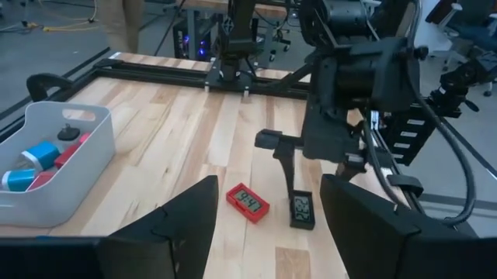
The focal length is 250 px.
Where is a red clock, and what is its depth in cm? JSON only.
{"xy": [242, 198], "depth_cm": 39.6}
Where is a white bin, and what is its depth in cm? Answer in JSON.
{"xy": [40, 208], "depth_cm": 30.6}
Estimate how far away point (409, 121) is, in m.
0.719
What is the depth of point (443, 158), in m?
2.141
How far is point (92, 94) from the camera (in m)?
0.627
